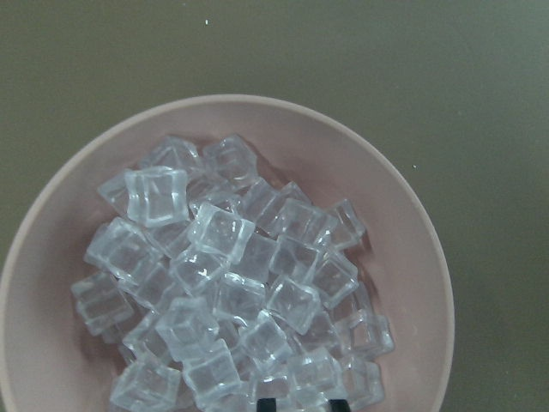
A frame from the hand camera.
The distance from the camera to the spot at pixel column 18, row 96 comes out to 26.0cm.
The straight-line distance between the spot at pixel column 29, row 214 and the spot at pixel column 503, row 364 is 32.3cm.
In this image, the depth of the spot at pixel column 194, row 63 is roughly 28.3cm.
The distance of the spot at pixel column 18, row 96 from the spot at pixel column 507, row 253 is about 36.6cm.
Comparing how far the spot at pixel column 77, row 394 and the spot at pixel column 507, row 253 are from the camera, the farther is the spot at pixel column 507, row 253.
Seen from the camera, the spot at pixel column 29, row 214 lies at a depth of 16.3cm.
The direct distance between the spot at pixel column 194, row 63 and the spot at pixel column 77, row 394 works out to 21.7cm.
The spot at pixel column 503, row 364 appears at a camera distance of 29.6cm.
